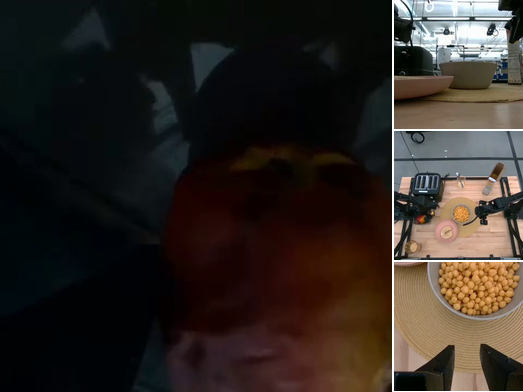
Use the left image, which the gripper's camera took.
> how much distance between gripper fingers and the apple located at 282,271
0.035 metres
